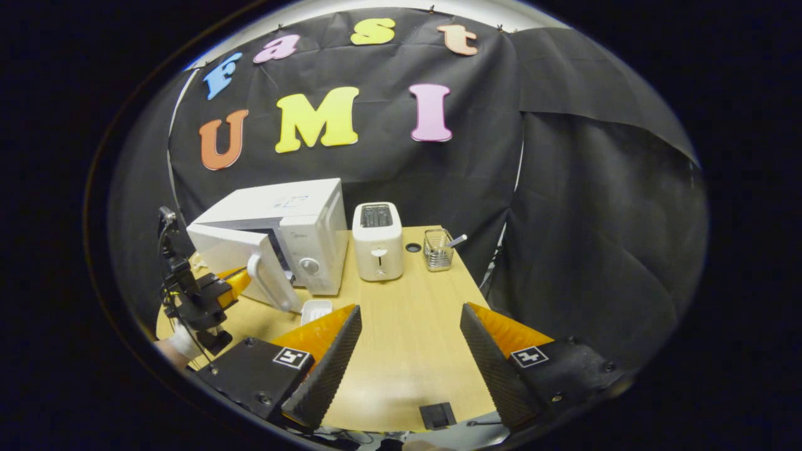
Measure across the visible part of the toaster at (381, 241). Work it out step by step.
Actual size ≈ 11.5 cm
Edge pixels: (354, 243), (401, 240)
Size in the image = sqrt((401 - 354)^2 + (243 - 240)^2) = 47 px
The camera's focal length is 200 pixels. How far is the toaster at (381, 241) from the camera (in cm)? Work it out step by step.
Depth = focal length * actual size / size in the image = 200 * 11.5 / 47 = 48.9 cm
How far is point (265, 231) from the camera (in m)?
0.367
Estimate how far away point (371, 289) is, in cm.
50.5
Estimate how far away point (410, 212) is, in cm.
91.0
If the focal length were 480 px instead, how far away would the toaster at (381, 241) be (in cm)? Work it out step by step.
Depth = focal length * actual size / size in the image = 480 * 11.5 / 47 = 117.4 cm
